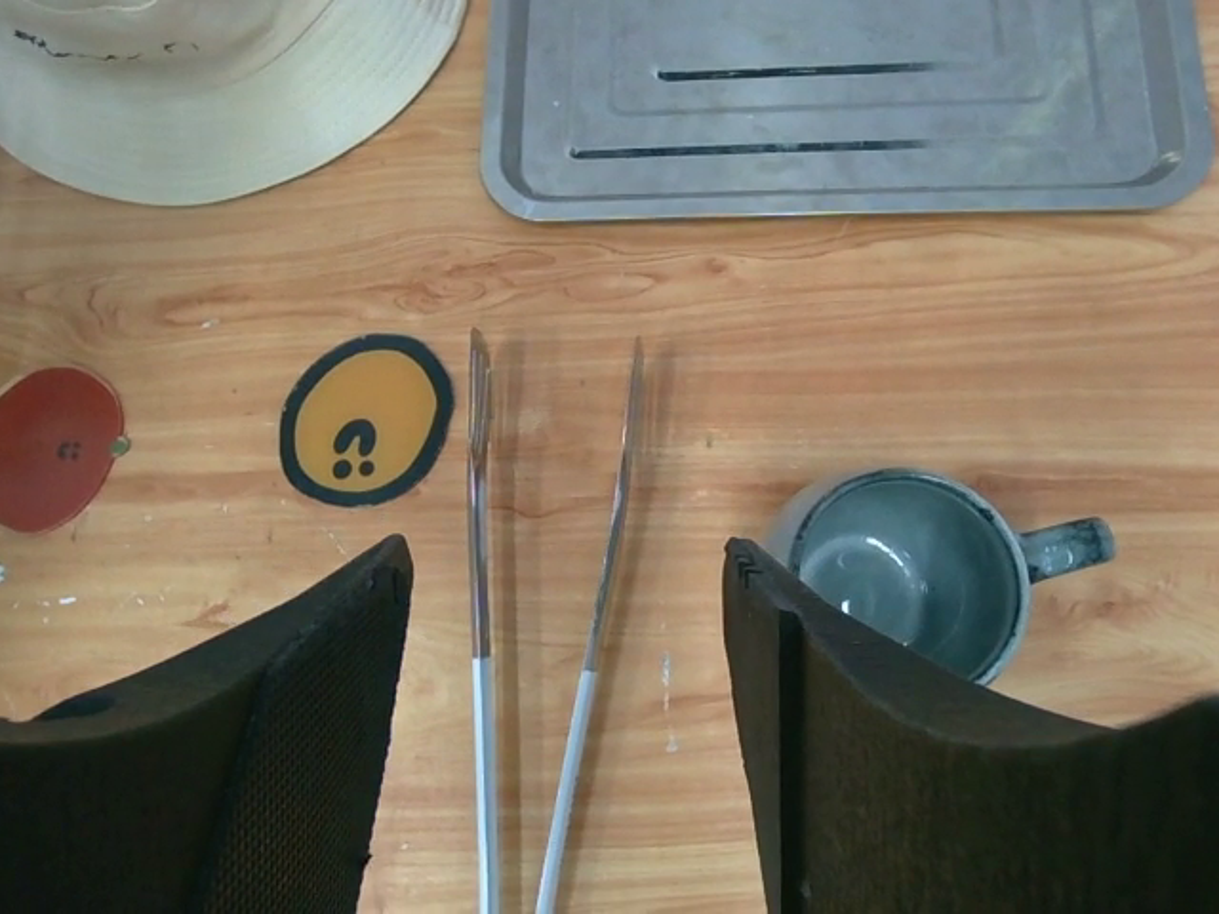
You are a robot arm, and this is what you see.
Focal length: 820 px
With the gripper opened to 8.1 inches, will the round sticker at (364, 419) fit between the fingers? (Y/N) Y
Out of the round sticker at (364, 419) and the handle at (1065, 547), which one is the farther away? I'd go with the round sticker.
